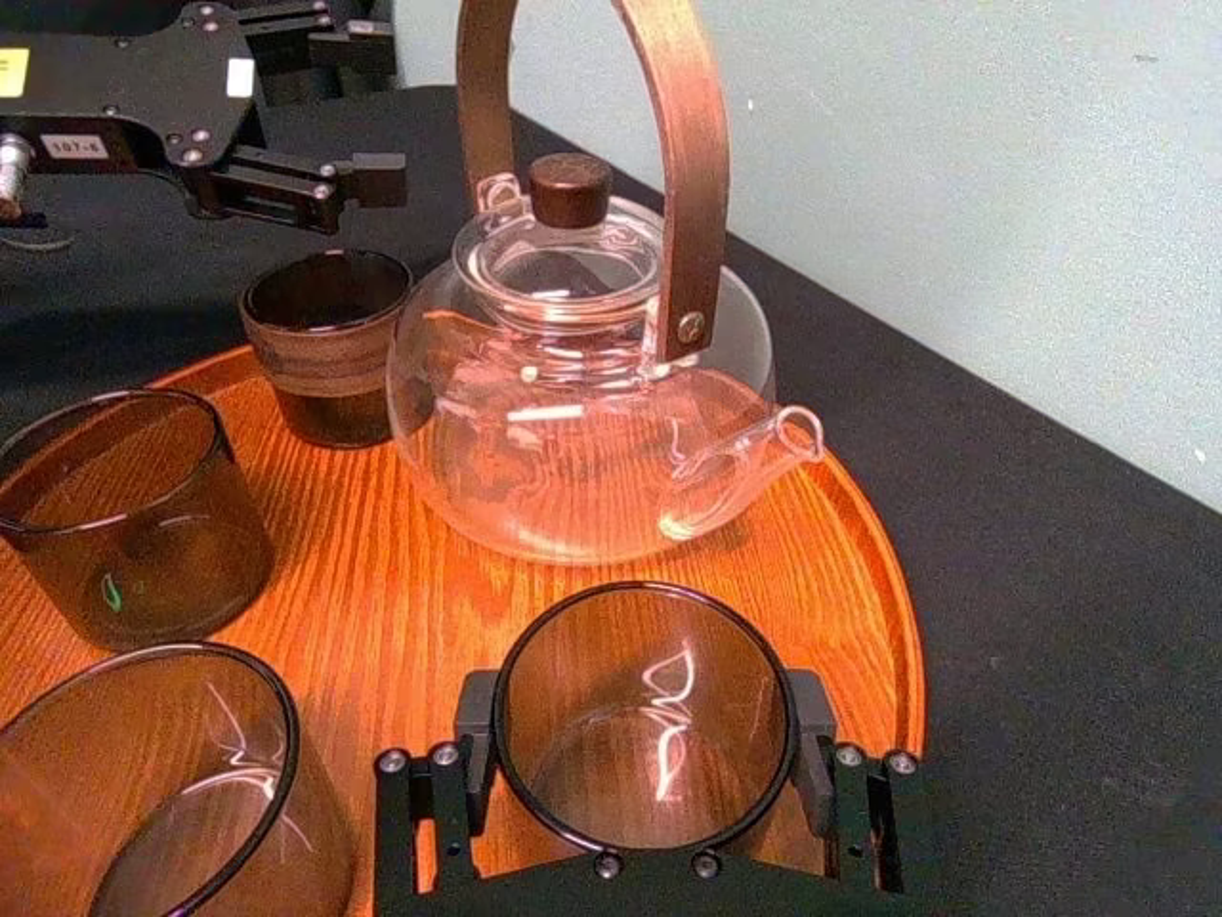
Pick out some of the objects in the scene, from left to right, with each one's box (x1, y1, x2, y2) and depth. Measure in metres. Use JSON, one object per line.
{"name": "round wooden tray", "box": [0, 348, 924, 915], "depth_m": 0.252}
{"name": "glass teapot", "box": [388, 0, 823, 564], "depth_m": 0.226}

